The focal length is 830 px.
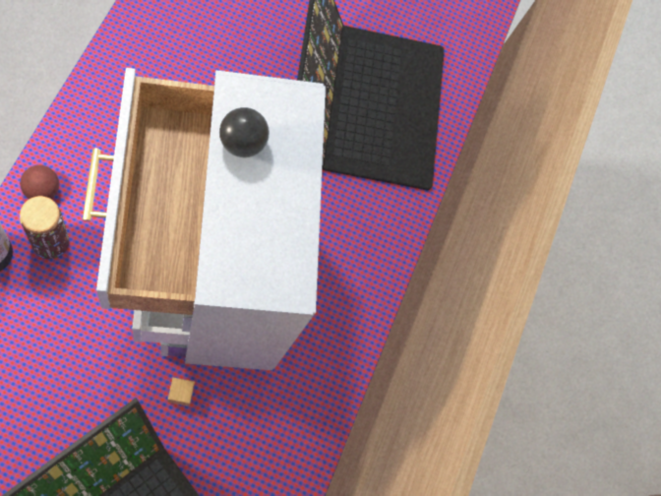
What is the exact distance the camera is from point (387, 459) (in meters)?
1.337

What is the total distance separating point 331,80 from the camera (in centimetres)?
161.9

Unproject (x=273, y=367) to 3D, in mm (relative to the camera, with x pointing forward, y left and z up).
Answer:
(1429, 98, -206)

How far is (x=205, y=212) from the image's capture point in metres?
1.087

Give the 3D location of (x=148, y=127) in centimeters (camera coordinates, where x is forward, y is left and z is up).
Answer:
(121.5, 26.9, 17.8)

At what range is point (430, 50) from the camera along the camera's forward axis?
1714 mm

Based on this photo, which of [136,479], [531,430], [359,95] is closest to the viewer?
[136,479]

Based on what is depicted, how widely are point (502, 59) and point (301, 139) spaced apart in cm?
108.4

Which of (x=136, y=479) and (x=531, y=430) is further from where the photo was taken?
(x=531, y=430)

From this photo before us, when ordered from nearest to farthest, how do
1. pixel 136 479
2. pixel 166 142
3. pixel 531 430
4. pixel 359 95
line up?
pixel 166 142 → pixel 136 479 → pixel 359 95 → pixel 531 430

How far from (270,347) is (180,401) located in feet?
0.682

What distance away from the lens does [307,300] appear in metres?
1.076

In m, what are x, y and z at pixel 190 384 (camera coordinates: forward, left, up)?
(1.382, 0.235, -0.228)

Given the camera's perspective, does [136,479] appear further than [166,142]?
Yes

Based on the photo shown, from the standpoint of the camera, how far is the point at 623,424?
2.512 meters

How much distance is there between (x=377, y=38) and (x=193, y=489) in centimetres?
94.9

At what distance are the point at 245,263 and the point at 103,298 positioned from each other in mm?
191

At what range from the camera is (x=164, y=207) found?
1.181 m

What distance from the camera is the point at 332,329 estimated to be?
4.919 feet

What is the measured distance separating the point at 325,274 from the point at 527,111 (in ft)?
1.529

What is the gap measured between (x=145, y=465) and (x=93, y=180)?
506 millimetres

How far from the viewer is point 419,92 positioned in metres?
1.678
